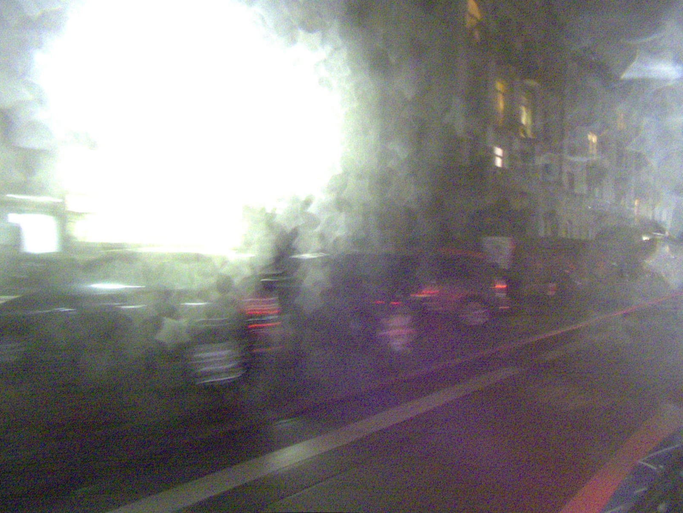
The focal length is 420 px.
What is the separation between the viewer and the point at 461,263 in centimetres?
886

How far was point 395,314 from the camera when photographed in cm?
663

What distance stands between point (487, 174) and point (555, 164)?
41.9 ft

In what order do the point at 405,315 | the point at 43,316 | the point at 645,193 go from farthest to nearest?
the point at 645,193 > the point at 405,315 > the point at 43,316

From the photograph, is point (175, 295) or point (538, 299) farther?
point (538, 299)

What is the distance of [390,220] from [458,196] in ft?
15.7

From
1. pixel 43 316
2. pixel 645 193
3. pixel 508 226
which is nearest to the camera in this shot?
pixel 43 316

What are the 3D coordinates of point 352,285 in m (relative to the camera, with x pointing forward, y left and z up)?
(6.66, -0.16, -0.44)

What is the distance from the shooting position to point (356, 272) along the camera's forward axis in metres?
6.79

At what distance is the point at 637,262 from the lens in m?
24.6

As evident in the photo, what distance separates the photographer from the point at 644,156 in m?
46.6

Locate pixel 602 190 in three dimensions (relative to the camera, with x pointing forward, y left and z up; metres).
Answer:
(39.81, -23.37, 5.76)

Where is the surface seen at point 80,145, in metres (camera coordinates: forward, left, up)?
(9.88, 6.37, 2.59)

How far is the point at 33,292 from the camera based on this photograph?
4.48 metres

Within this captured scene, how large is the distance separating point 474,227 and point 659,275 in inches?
615

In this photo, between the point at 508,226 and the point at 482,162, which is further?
the point at 482,162

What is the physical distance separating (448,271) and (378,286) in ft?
8.65

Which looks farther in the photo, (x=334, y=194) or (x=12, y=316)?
(x=334, y=194)

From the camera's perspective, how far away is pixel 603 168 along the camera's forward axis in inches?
1427

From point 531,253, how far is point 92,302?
44.3 feet

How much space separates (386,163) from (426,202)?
131 inches

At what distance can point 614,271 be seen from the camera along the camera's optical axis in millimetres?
20004

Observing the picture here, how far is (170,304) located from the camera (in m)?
4.47
